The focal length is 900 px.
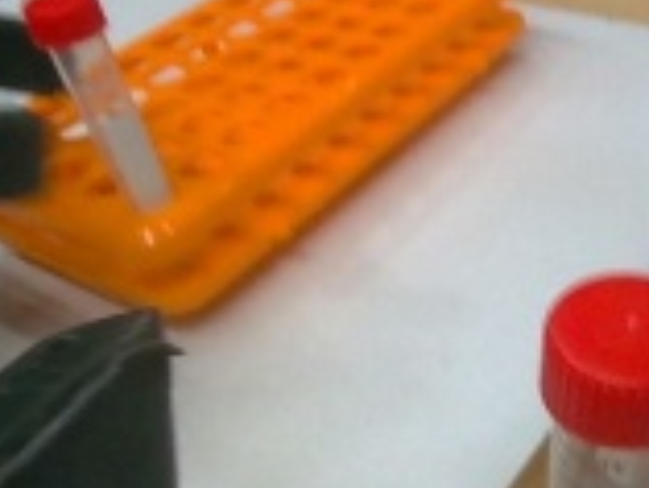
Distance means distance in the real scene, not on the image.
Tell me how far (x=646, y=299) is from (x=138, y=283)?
0.238 m

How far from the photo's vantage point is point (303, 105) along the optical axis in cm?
35.2

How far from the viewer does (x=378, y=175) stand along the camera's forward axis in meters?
0.385

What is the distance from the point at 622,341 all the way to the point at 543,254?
8.90 inches

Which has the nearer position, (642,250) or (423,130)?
(642,250)

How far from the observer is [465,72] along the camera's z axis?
0.402 m

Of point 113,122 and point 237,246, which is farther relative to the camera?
point 237,246

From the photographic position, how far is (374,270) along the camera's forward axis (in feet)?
1.101

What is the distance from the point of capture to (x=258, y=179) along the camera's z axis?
32.4cm

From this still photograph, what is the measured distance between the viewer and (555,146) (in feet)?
1.235

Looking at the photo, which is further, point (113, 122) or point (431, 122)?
point (431, 122)

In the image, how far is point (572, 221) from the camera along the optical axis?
334mm

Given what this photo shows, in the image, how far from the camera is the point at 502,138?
15.31 inches

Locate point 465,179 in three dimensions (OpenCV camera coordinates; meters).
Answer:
(0.059, -0.026, 0.370)

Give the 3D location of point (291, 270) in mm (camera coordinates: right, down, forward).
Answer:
(-11, 11, 346)

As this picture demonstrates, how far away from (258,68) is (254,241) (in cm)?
8.6

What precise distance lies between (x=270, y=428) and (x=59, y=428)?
0.710 ft

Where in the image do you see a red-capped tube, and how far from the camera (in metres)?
(617, 448), 0.101 metres
